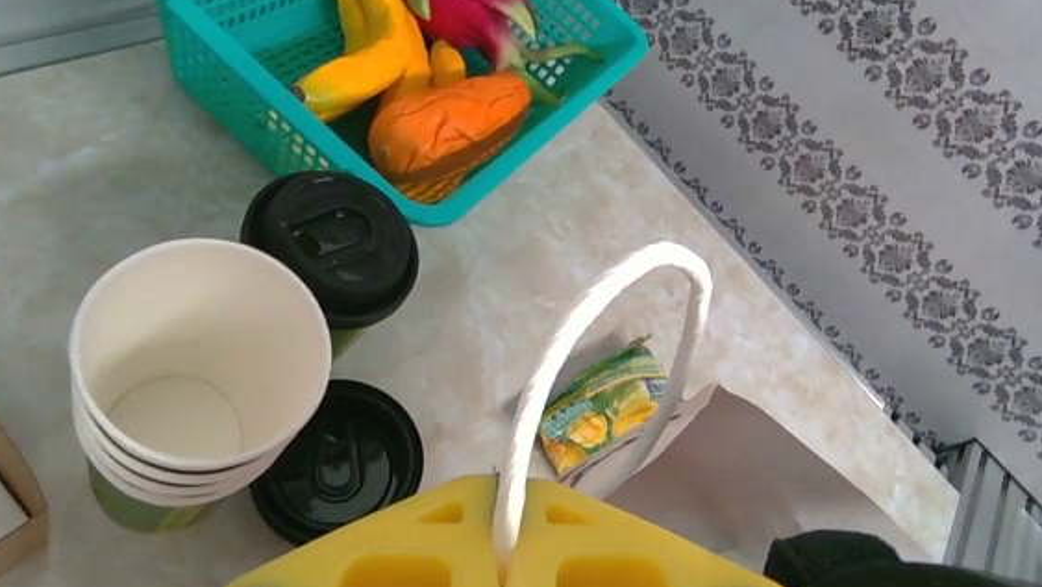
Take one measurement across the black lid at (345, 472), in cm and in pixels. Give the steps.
Real size ≈ 9.0 cm
Edges: (291, 543), (398, 404)
Apparent size = sqrt((398 - 291)^2 + (543 - 404)^2) = 175 px
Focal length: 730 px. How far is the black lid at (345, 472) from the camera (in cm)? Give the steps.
Depth = focal length * real size / apparent size = 730 * 9.0 / 175 = 37.5 cm
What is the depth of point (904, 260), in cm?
69.5
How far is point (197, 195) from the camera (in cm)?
46.9
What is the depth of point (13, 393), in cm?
36.1
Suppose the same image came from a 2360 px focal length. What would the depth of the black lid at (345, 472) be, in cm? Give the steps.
Depth = focal length * real size / apparent size = 2360 * 9.0 / 175 = 121.4 cm
